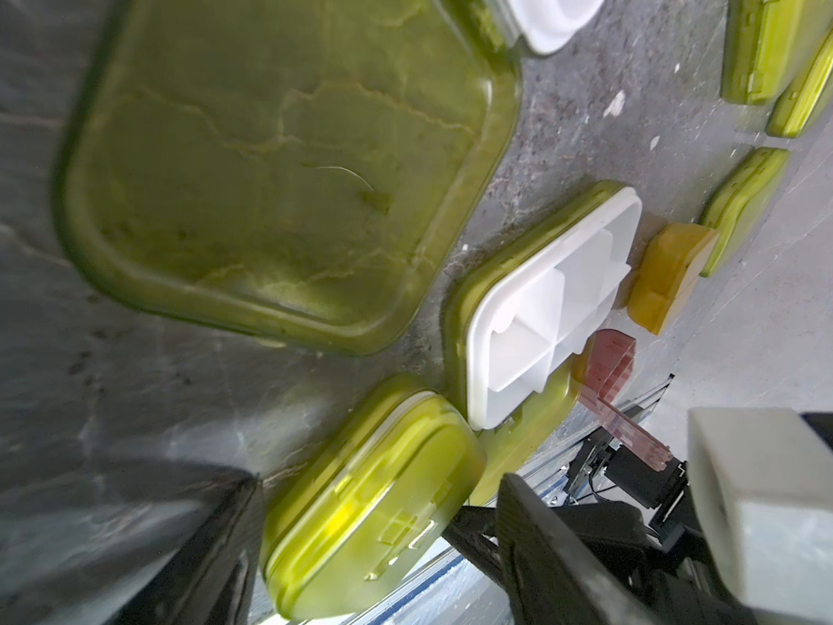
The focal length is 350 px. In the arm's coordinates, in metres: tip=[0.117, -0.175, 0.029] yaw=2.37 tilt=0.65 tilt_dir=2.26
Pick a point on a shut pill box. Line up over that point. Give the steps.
Shut pill box: at (355, 524)
Where the gripper would land: (376, 497)
Error right in the image ≈ -0.007 m
Error up in the image ≈ -0.006 m
Image right, in the arm's axes = (cos(yaw), sin(yaw)) = (cos(2.37), sin(2.37)) = (-0.717, 0.697)
Image up, in the arm's axes = (-sin(yaw), cos(yaw)) = (-0.697, -0.717)
Move = error right · image right + error up · image up = -0.007 · (-0.717, 0.697) + (-0.006) · (-0.697, -0.717) = (0.009, -0.001) m
New position = tip + move = (0.117, -0.175) + (0.009, -0.001) = (0.126, -0.176) m
Length of the move = √(0.009² + (-0.001)²) = 0.009 m
Lined up before moving (within 0.02 m)? 0.009 < 0.02, so yes
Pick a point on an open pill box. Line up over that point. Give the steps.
Open pill box: at (557, 305)
Where the gripper would land: (376, 497)
Error right in the image ≈ 0.076 m
Error up in the image ≈ 0.029 m
Image right, in the arm's axes = (cos(yaw), sin(yaw)) = (cos(2.37), sin(2.37)) = (-0.717, 0.697)
Image up, in the arm's axes = (-sin(yaw), cos(yaw)) = (-0.697, -0.717)
Move = error right · image right + error up · image up = 0.076 · (-0.717, 0.697) + 0.029 · (-0.697, -0.717) = (-0.075, 0.032) m
New position = tip + move = (0.117, -0.175) + (-0.075, 0.032) = (0.042, -0.143) m
Length of the move = √((-0.075)² + 0.032²) = 0.082 m
Lined up before moving (within 0.02 m)? 0.082 ≥ 0.02, so no
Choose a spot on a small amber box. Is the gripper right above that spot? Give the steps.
Small amber box: at (672, 273)
Where the gripper would land: (376, 497)
Error right in the image ≈ 0.216 m
Error up in the image ≈ -0.002 m
Image right, in the arm's axes = (cos(yaw), sin(yaw)) = (cos(2.37), sin(2.37)) = (-0.717, 0.697)
Image up, in the arm's axes = (-sin(yaw), cos(yaw)) = (-0.697, -0.717)
Move = error right · image right + error up · image up = 0.216 · (-0.717, 0.697) + (-0.002) · (-0.697, -0.717) = (-0.153, 0.152) m
New position = tip + move = (0.117, -0.175) + (-0.153, 0.152) = (-0.036, -0.023) m
Length of the move = √((-0.153)² + 0.152²) = 0.216 m
Lined up (within 0.02 m)? 0.216 ≥ 0.02, so no
